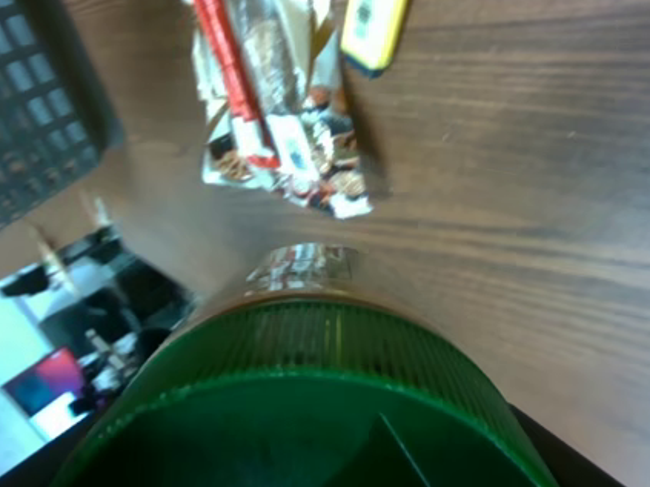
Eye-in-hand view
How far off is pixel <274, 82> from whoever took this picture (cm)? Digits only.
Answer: 26.0
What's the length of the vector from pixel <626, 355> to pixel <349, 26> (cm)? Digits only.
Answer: 19.8
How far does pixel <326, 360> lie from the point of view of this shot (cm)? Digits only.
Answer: 7.1
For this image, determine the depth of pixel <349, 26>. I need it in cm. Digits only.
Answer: 22.5
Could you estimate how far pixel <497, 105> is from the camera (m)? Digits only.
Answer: 0.212
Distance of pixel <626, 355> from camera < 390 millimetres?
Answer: yes
